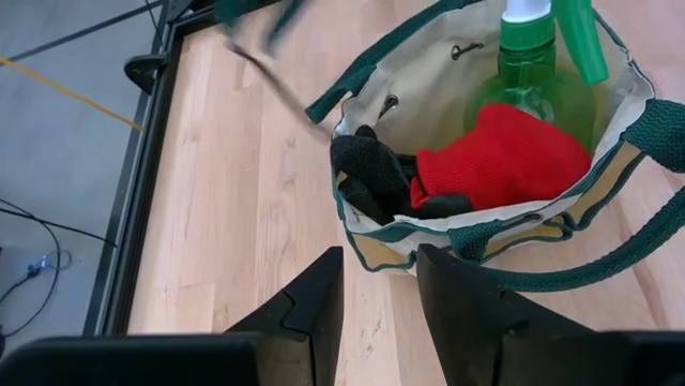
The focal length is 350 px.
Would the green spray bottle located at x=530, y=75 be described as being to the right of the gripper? Yes
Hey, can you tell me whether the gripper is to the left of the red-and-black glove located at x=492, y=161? Yes
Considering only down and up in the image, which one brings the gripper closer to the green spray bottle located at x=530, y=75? up
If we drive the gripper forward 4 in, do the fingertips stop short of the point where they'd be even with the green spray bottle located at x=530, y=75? Yes
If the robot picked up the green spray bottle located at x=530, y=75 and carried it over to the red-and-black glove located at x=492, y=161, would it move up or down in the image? down
